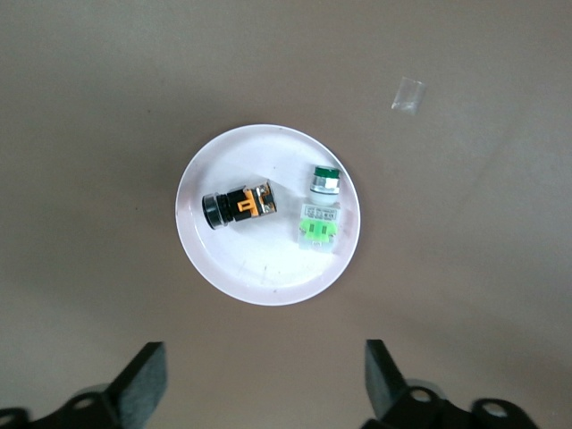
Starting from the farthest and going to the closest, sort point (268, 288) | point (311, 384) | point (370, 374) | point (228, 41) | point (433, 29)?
point (311, 384) → point (268, 288) → point (228, 41) → point (433, 29) → point (370, 374)

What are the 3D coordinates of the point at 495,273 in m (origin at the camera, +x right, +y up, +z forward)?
(0.210, -0.056, 0.349)

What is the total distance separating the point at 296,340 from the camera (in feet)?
1.303

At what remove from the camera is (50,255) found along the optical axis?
15.96 inches

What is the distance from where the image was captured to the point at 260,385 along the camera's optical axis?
0.420 meters

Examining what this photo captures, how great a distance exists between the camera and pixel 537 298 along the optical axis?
351 millimetres

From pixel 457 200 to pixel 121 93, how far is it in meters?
0.350

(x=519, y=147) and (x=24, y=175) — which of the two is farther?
(x=24, y=175)

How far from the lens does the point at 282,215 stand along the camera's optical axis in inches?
14.07

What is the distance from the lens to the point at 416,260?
0.356m

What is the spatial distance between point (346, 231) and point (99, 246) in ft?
0.916

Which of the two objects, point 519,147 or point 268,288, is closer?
point 519,147

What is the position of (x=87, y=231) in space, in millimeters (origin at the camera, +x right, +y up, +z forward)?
(-230, -14, 392)

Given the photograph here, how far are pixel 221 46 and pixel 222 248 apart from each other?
0.656 ft

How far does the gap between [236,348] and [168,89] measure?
0.967 feet

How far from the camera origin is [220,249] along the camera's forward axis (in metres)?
0.375

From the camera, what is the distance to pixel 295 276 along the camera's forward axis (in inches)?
14.64

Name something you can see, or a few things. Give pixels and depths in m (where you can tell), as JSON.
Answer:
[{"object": "orange switch", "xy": [241, 206], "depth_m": 0.323}, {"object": "small clear scrap", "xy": [410, 95]}, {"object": "pale pink plate", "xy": [259, 263], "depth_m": 0.375}]
